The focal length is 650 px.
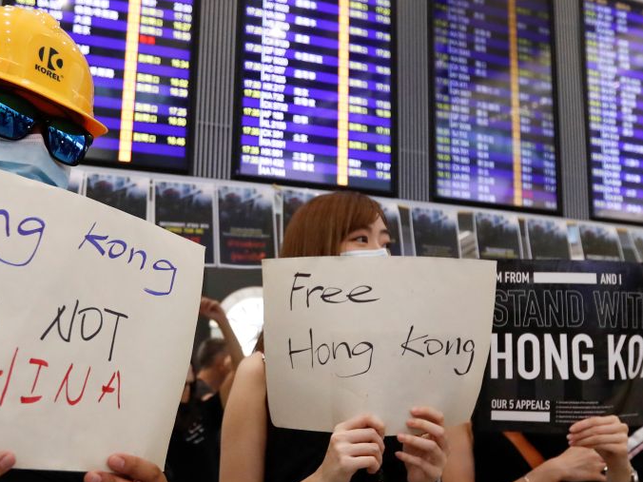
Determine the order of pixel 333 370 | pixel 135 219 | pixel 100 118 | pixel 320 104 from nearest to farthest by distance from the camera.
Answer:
pixel 135 219, pixel 333 370, pixel 100 118, pixel 320 104

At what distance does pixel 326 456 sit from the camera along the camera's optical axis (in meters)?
1.09

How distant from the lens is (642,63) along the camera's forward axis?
4.26 m

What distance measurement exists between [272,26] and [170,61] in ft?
1.85

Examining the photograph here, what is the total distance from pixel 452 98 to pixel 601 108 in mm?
1078

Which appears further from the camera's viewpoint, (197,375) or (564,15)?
(564,15)

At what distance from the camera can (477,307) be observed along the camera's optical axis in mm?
1167

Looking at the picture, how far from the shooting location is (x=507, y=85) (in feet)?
12.5

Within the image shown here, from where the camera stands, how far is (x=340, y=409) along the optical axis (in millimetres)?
1110

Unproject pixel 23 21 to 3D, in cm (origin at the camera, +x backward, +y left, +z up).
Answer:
(-102, 47, 34)

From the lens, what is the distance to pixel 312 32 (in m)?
3.34

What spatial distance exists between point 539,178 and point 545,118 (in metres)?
0.38

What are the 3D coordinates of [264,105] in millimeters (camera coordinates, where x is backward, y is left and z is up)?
(-3131, 272, 646)

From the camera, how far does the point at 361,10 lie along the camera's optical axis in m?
3.49

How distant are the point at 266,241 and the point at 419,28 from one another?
1.54 m

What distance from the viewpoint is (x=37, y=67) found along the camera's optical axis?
39.3 inches

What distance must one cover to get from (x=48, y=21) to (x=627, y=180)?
3.69 metres

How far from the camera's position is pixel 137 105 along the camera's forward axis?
2878 mm

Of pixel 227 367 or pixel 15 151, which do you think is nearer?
pixel 15 151

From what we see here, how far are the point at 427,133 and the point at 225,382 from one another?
5.46 ft

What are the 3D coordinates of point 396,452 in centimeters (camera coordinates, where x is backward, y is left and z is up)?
(-124, -14, -40)

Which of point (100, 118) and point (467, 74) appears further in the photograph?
point (467, 74)

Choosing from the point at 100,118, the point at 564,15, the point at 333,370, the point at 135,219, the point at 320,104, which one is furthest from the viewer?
the point at 564,15
